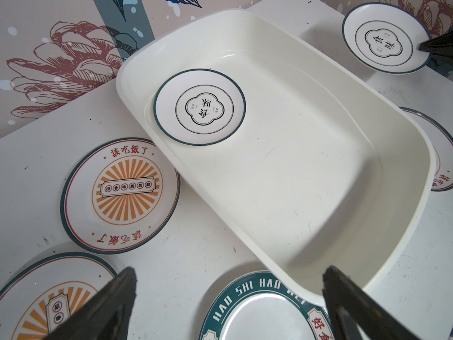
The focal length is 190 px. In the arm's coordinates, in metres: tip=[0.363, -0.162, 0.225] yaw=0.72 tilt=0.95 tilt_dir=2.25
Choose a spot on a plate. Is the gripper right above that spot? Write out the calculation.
Plate: at (121, 187)
Spot straight below the gripper: (220, 274)
Offset right in the picture ~ -0.167 m
Offset up in the picture ~ 0.122 m
Picture right, in the arm's axes = (cos(yaw), sin(yaw)) = (cos(0.72), sin(0.72)) = (0.752, 0.659)
Picture up, in the arm's axes = (-sin(yaw), cos(yaw)) = (-0.659, 0.752)
Move = offset right * picture right + offset up * picture up = -0.167 * (0.752, 0.659) + 0.122 * (-0.659, 0.752) = (-0.206, -0.018) m
Target = tip + move = (0.363, -0.162) + (-0.206, -0.018) = (0.157, -0.180) m
Distance to move = sqrt((-0.206)**2 + (-0.018)**2) = 0.207 m
Lined up (within 0.02 m)? 0.207 >= 0.02, so no
